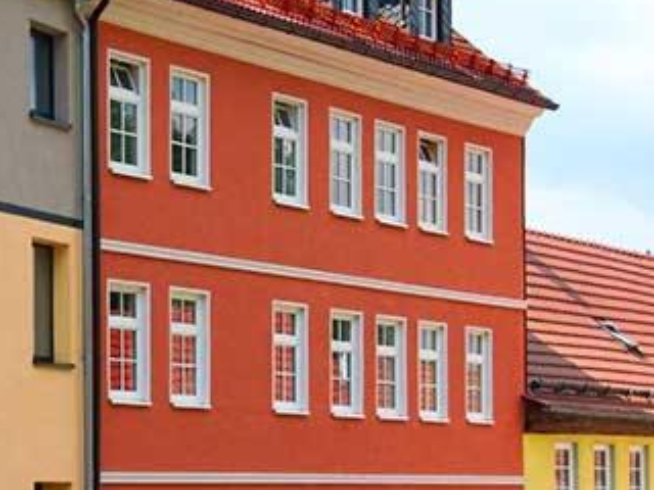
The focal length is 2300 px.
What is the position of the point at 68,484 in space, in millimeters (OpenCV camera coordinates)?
(-3151, 2934, 27965)

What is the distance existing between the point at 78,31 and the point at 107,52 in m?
0.62

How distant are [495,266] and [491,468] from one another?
134 inches

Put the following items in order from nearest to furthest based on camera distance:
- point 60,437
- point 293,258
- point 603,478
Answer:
point 60,437 → point 293,258 → point 603,478

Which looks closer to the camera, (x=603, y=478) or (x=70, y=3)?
(x=70, y=3)

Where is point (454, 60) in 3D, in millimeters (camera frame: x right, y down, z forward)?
(2076, -3018, 37950)

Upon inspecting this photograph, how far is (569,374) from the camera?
137ft

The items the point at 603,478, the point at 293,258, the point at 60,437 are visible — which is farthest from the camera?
the point at 603,478

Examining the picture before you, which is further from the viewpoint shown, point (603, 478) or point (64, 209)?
point (603, 478)

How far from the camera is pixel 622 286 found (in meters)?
49.1

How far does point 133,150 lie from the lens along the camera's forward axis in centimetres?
2974

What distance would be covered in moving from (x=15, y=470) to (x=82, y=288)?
108 inches

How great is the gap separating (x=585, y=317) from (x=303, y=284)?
13093 millimetres

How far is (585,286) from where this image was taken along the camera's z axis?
47269 millimetres

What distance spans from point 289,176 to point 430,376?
5330 mm

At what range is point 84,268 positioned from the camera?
2845 centimetres

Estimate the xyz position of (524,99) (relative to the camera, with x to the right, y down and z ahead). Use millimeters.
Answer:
(3296, -2448, 39066)

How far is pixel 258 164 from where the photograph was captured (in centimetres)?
3230

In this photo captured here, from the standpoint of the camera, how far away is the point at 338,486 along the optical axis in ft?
111

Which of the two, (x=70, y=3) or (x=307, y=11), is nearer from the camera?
(x=70, y=3)

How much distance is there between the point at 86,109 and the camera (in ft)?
93.3

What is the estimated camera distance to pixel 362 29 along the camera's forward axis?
116 ft

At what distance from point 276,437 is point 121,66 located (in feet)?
20.1
